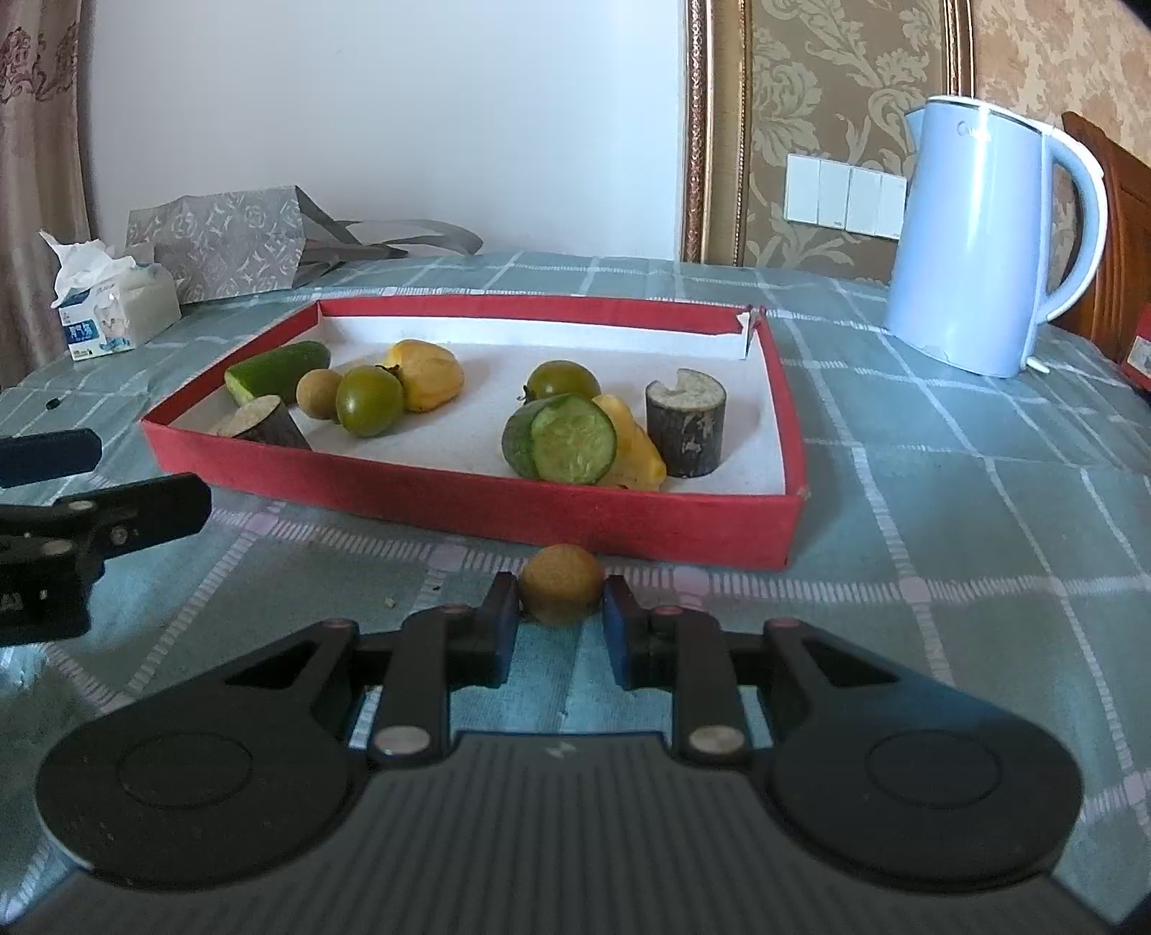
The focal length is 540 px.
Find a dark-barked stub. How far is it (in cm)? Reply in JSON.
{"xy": [688, 425], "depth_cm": 21.3}
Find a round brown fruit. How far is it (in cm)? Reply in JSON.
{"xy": [562, 583], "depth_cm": 13.8}
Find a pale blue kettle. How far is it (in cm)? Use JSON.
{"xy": [986, 245], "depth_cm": 31.0}
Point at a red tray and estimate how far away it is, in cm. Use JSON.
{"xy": [468, 504], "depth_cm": 18.7}
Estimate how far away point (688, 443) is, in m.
0.216
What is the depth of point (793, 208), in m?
0.592
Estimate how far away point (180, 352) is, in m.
0.405
